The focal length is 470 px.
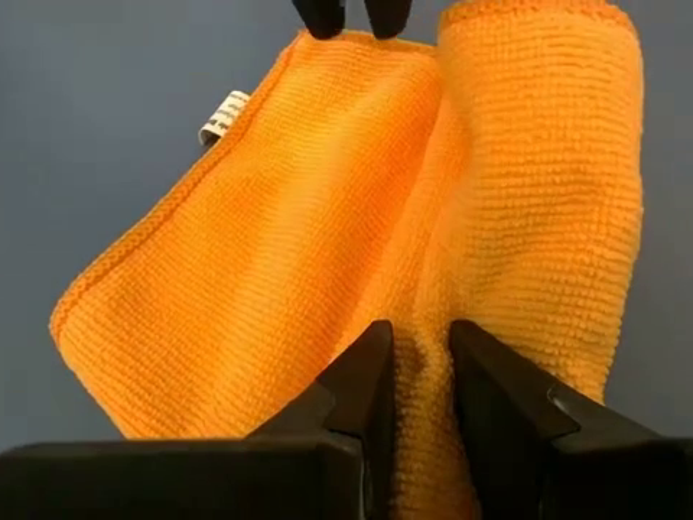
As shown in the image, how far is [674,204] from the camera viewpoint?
0.429 ft

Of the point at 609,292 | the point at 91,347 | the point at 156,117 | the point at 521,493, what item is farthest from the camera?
the point at 156,117

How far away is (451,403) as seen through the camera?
0.314ft

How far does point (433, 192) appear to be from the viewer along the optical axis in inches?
4.87

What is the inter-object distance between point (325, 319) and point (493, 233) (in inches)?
2.02

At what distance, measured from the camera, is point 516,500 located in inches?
2.59

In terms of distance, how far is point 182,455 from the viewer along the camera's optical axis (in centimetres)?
3.6

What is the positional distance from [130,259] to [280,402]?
0.224 feet

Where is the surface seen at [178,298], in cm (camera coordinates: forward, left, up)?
(14.5, 5.1, -1.2)

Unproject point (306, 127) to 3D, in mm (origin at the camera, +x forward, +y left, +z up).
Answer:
(171, 14, 48)

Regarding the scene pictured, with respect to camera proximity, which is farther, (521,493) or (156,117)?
(156,117)

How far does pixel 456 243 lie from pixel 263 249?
65 millimetres

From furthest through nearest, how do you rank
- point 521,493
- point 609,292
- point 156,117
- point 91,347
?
point 156,117, point 91,347, point 609,292, point 521,493

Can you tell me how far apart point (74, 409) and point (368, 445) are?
12.3 cm

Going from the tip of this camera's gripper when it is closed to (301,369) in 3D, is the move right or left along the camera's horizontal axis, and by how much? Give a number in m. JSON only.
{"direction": "left", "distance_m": 0.029}

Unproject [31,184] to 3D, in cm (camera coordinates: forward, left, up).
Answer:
(18.9, 12.2, 2.9)

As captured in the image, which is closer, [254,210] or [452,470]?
[452,470]

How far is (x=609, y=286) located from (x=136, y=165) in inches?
6.53

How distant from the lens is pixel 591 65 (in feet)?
0.328

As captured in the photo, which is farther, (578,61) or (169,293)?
(169,293)

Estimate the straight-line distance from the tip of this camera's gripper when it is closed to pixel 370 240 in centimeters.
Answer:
4.0

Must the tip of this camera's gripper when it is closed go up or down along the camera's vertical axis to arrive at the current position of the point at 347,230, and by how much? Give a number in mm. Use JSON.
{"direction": "up", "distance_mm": 29}

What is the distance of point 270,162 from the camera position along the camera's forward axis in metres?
0.167

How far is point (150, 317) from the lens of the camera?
5.59 inches

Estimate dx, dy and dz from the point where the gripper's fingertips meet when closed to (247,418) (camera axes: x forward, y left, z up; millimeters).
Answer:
(13, 43, -20)

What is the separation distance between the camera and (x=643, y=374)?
0.114m

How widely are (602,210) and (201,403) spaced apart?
4.32 inches
